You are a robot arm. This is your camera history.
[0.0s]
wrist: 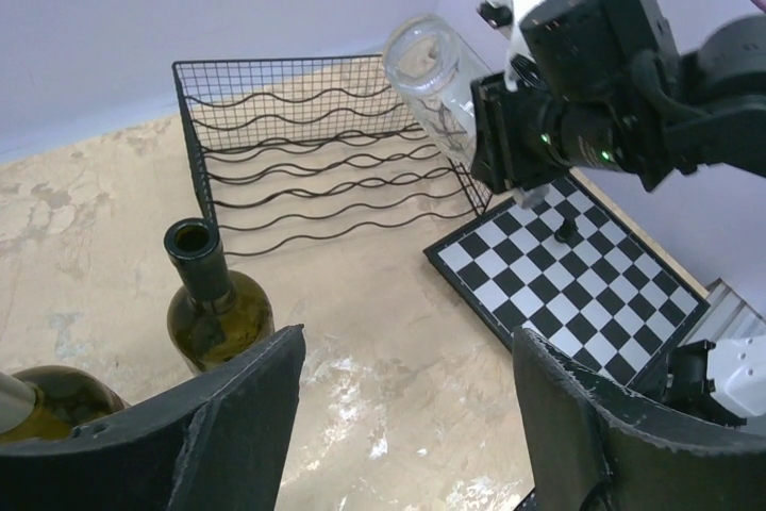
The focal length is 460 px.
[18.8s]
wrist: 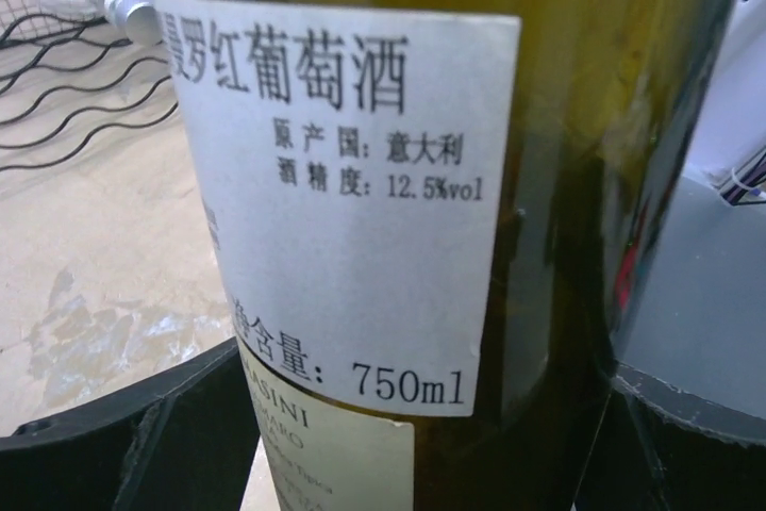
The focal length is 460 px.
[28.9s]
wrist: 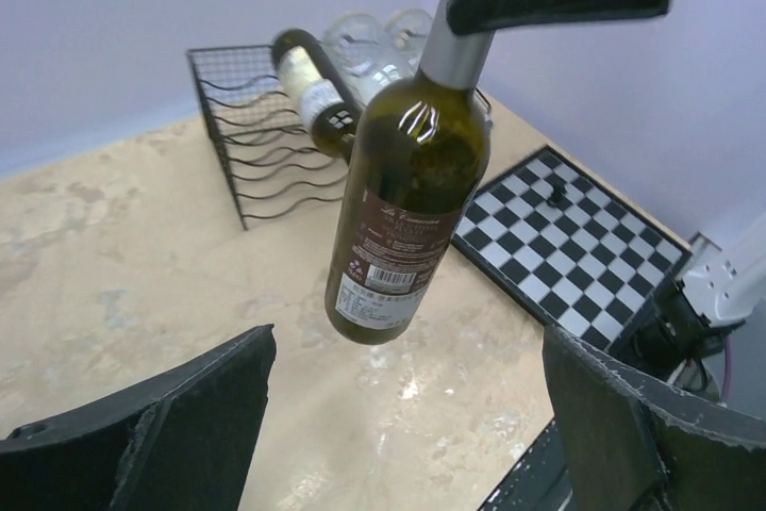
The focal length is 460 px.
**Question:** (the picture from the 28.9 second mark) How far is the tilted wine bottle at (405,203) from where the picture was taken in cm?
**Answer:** 23.8

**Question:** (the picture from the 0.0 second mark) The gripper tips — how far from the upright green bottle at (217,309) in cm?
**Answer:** 21.6

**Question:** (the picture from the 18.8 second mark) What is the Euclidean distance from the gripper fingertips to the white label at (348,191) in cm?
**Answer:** 10.3

